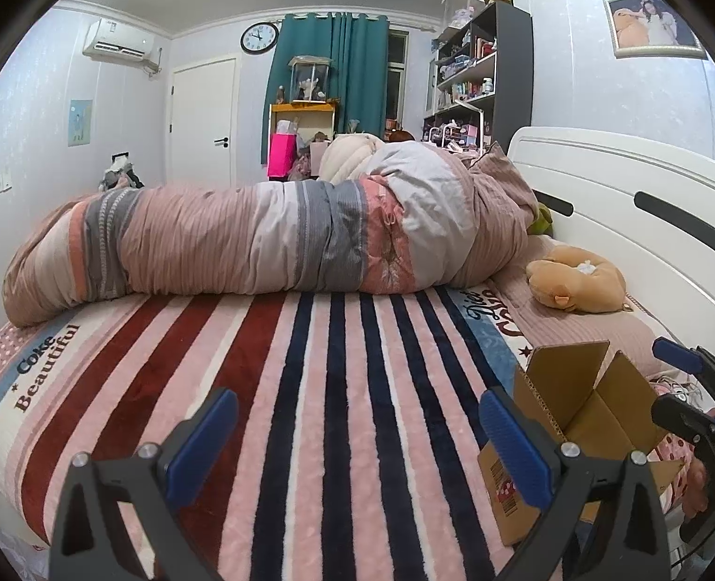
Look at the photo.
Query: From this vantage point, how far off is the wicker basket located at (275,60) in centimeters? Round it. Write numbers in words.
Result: not in frame
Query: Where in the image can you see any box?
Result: (581,419)
